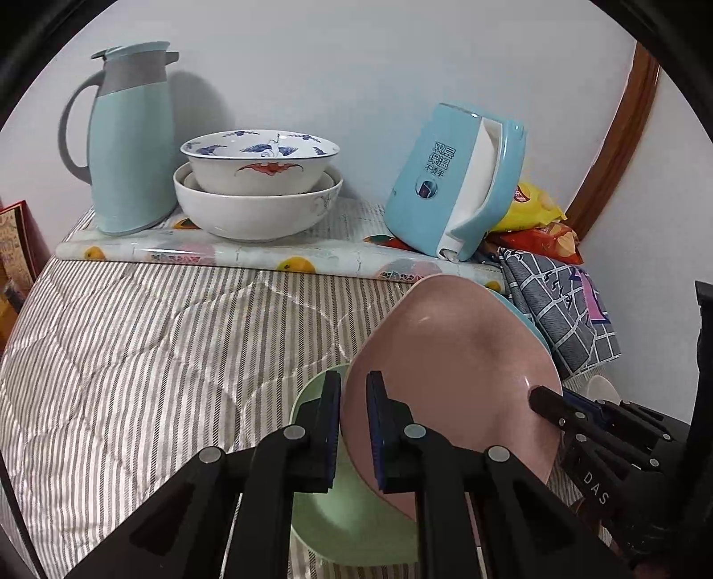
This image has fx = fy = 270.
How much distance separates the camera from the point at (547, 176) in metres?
approx. 0.417 m
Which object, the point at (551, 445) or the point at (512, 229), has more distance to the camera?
the point at (512, 229)
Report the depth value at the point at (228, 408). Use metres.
approx. 0.176 m
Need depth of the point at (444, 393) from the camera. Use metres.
approx. 0.137 m
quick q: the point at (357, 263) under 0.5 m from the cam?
yep
